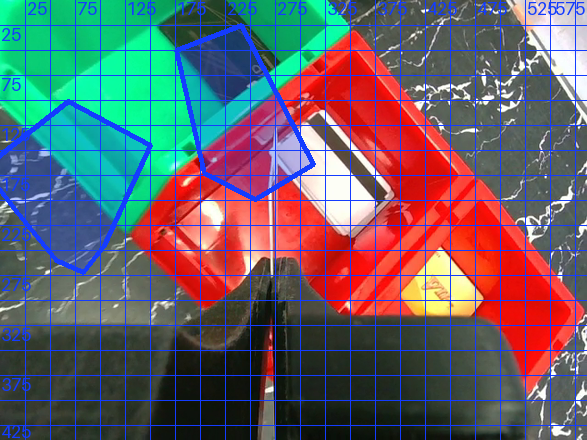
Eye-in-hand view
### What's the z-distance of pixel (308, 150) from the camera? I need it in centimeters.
Around 28.0 cm

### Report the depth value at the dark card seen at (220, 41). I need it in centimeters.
Around 27.2 cm

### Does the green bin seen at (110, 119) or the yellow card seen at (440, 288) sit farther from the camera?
The yellow card

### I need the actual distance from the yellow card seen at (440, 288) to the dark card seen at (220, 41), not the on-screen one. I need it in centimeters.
Around 26.2 cm

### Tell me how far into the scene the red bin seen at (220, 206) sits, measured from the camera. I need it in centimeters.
Around 26.2 cm

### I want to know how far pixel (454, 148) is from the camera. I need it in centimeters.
Around 31.8 cm

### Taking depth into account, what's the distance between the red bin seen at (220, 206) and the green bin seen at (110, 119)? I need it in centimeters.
Around 9.7 cm

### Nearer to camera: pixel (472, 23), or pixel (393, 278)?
Pixel (393, 278)

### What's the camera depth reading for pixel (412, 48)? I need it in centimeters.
Around 31.8 cm

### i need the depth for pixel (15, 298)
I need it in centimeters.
Around 22.8 cm

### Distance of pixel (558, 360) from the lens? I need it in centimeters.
Around 32.3 cm

